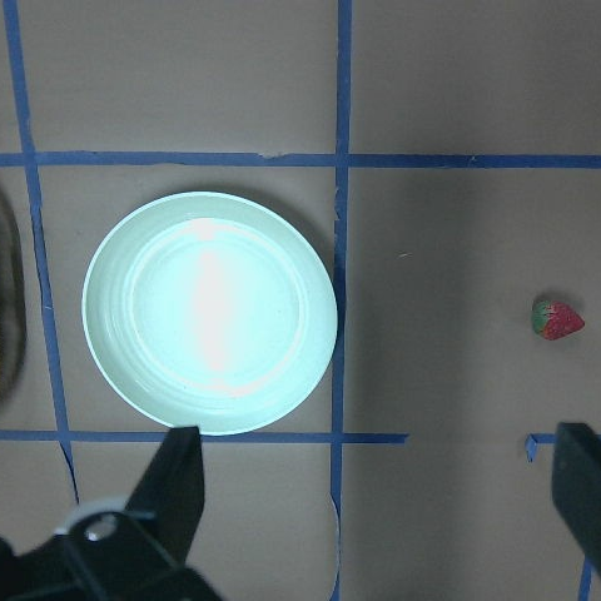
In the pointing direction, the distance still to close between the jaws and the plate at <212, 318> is 30.9 cm.
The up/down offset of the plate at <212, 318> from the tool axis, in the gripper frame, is 4.2 cm down.
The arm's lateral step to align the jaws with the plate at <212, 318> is 11.7 cm to the left.
